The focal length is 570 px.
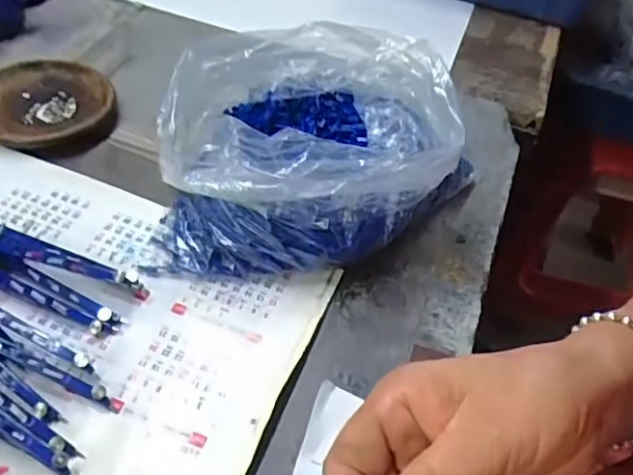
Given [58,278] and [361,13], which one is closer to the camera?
[58,278]

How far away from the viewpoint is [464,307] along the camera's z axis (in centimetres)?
38.7

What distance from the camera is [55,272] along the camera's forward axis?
14.84 inches

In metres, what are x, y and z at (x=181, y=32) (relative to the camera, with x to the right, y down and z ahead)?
(-0.135, -0.205, 0.575)

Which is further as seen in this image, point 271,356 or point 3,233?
point 3,233

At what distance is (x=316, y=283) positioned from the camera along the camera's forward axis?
0.39 metres

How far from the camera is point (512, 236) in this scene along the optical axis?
0.97 m

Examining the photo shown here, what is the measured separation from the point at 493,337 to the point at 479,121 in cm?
65.3

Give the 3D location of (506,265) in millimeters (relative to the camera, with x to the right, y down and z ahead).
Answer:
(332, 48, 1007)

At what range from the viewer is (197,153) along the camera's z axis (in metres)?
0.37

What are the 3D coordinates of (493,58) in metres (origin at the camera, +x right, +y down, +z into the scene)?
(0.190, -0.193, 0.618)

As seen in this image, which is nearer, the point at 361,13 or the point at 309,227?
the point at 309,227

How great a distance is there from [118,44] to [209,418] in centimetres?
41.5

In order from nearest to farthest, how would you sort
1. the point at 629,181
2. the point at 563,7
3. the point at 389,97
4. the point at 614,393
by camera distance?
the point at 614,393 → the point at 389,97 → the point at 563,7 → the point at 629,181

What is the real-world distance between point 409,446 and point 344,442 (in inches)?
1.02

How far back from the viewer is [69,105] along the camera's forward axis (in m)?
0.49

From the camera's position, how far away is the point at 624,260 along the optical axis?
1.22 meters

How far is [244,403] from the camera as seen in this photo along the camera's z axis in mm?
329

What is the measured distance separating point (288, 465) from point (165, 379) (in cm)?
8.8

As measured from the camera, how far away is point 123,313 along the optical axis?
0.37m

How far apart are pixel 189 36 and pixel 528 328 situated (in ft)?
2.70

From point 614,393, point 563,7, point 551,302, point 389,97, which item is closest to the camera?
point 614,393

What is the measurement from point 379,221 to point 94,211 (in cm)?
21.2
